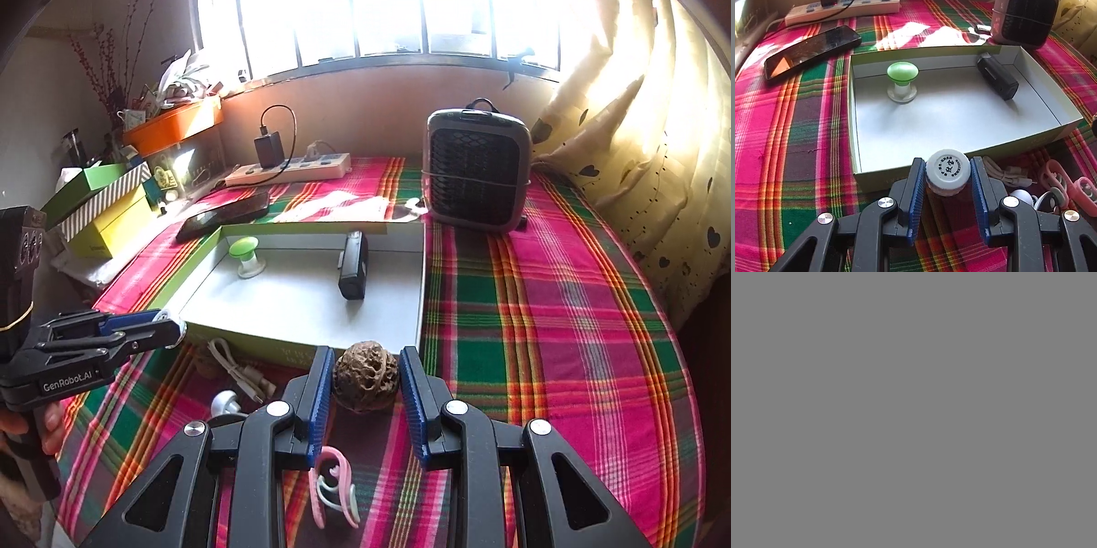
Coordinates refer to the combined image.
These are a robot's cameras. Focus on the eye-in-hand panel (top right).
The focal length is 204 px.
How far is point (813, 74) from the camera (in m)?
0.22
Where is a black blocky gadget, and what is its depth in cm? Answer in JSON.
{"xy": [998, 80], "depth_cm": 23.9}
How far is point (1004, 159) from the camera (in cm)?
18.8
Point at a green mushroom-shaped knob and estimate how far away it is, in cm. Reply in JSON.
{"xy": [901, 82], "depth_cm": 19.5}
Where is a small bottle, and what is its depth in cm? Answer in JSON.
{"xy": [947, 177], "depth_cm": 11.0}
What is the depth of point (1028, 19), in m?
0.30
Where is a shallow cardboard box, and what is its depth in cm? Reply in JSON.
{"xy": [868, 118], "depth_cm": 19.2}
